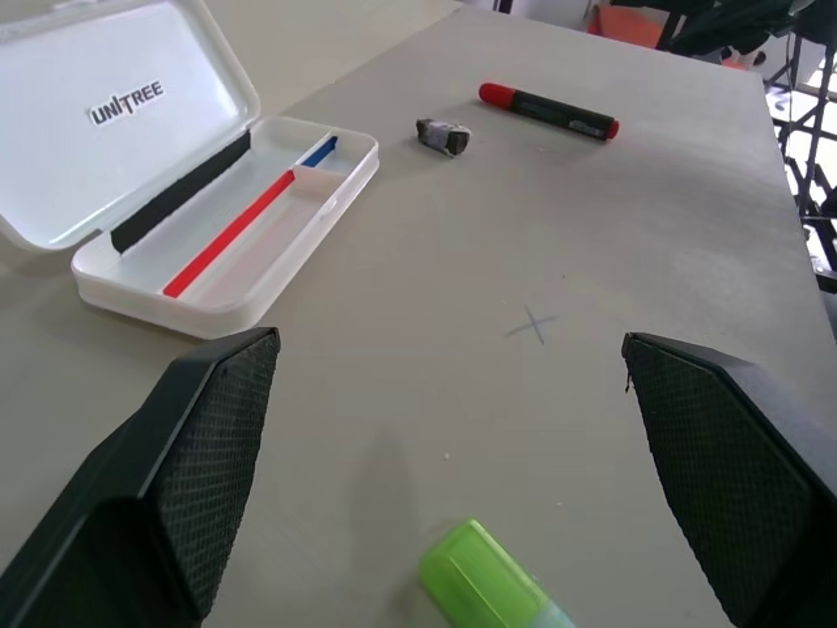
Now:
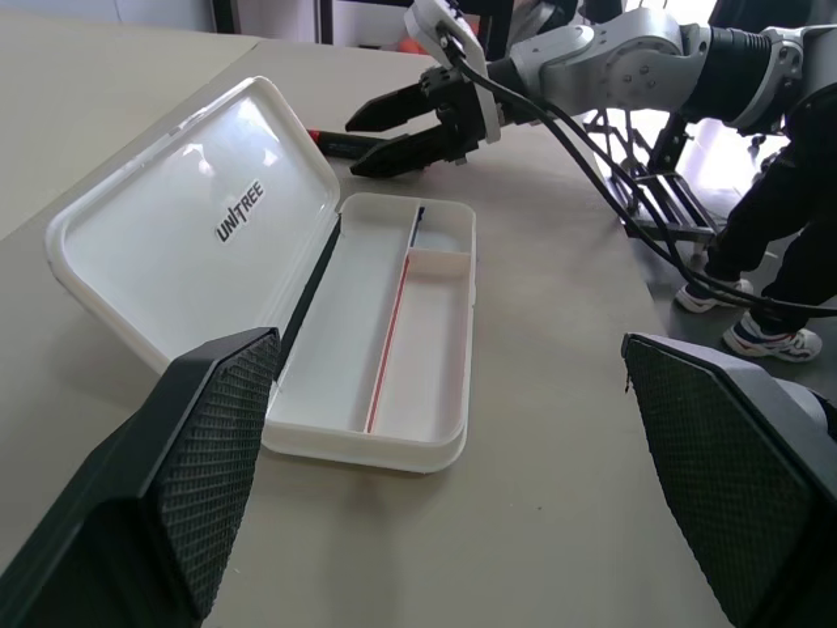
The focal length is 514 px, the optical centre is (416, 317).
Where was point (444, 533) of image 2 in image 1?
[565, 417]
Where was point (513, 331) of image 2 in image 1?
[654, 289]
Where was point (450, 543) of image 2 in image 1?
[570, 425]
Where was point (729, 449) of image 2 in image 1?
on the gripper
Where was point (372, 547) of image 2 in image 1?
[505, 409]
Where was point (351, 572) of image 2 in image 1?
[486, 420]
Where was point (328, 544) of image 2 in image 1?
[470, 397]
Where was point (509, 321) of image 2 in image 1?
[652, 280]
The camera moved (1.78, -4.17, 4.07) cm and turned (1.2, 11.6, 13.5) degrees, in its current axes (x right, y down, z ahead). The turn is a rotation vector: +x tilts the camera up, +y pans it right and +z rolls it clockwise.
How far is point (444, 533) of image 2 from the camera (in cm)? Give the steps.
Match in image 1: (565, 417)
Lens distortion: small
With the camera's turn undone = (565, 417) rotated by (-1.2, -11.6, -13.5) degrees = (478, 400)
Shift in y = 400 - 533 = -133 px
Pixels from centre = 400 - 317 = 83 px
Depth = (focal length · move down - pixels from centre · move ahead) / shift = (514 · (-4.17) - 83 · 4.07) / (-133) = (-2143.38 - 337.81) / (-133) = -2481.19 / (-133) = 18.7 cm
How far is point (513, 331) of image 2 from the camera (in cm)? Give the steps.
Match in image 1: (654, 289)
Lens distortion: small
With the camera's turn undone = (654, 289) rotated by (-1.2, -11.6, -13.5) degrees = (527, 262)
Shift in y = 262 - 331 = -69 px
Pixels from centre = 262 - 317 = -55 px
Depth = (focal length · move down - pixels from centre · move ahead) / shift = (514 · (-4.17) - (-55) · 4.07) / (-69) = (-2143.38 - (-223.85)) / (-69) = -1919.53 / (-69) = 27.8 cm
